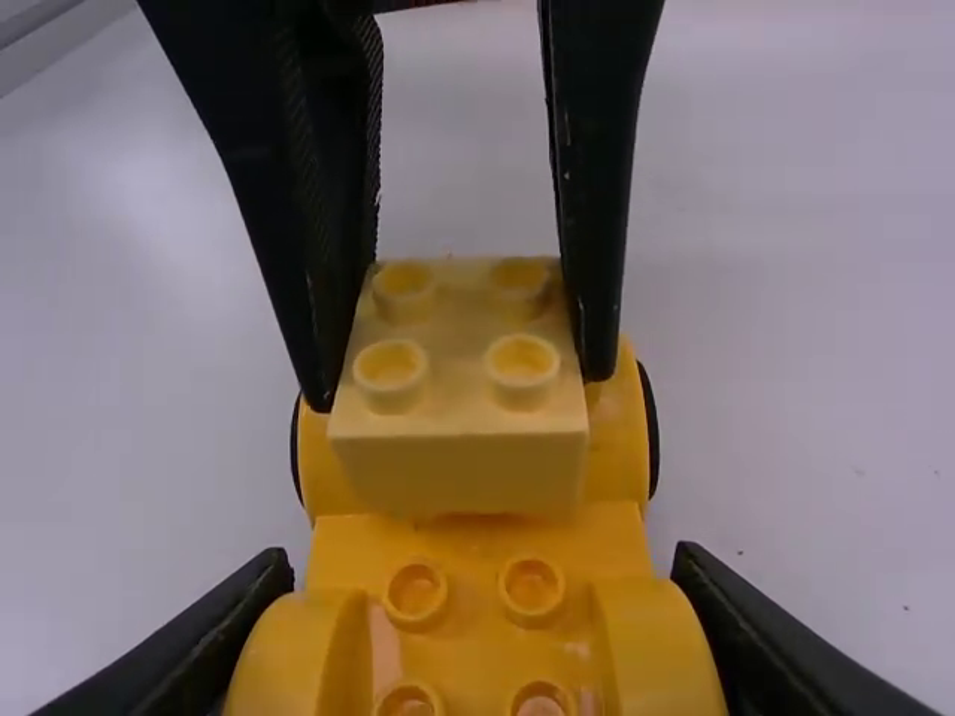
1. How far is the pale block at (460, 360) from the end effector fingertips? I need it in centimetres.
3.8 centimetres
